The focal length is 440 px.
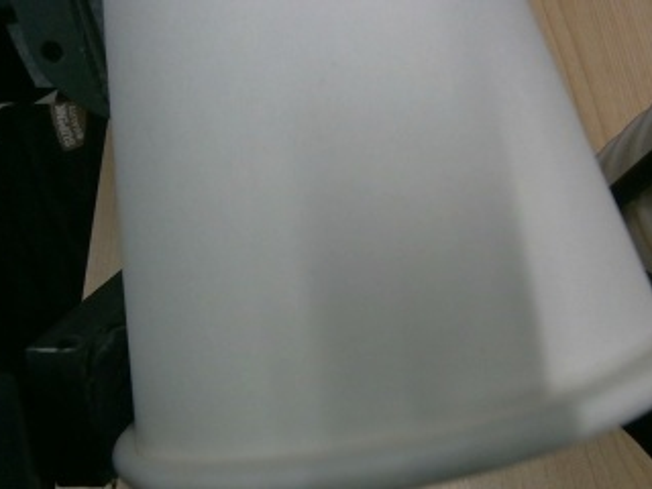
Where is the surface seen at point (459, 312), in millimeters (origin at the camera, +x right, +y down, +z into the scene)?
(16, 8, 52)

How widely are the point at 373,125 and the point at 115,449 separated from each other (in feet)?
0.189

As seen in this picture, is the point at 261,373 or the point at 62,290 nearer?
the point at 261,373

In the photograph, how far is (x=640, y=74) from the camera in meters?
0.244

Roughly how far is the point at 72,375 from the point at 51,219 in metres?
0.226

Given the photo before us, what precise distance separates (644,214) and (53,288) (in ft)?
0.863

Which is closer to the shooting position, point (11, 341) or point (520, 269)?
point (520, 269)

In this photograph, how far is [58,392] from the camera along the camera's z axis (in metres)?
0.059

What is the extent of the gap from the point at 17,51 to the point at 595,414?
491mm

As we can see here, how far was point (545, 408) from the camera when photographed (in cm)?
5.0

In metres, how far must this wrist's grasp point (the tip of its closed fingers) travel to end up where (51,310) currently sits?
0.201

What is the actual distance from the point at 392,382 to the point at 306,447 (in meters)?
0.012

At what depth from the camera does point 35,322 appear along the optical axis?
0.231 metres

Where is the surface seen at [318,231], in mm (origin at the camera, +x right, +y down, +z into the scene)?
(-1, -2, 54)

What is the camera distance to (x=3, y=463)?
0.167ft

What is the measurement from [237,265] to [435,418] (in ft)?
0.097

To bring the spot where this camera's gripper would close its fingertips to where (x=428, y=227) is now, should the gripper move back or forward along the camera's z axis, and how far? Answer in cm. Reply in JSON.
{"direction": "back", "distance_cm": 5.8}

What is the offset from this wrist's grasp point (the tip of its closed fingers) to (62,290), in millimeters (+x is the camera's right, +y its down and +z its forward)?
(-153, 18, 127)

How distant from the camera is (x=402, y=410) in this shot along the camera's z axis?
0.051 m

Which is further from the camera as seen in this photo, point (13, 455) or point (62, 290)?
point (62, 290)

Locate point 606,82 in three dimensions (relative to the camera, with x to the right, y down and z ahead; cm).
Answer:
(15.7, -9.1, 24.2)

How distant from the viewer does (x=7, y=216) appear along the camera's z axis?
24.9 centimetres

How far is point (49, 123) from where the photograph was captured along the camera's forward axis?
266 millimetres

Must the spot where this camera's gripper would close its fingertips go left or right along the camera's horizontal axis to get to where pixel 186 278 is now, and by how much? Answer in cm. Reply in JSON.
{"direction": "left", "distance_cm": 2.9}

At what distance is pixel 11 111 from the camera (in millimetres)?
275
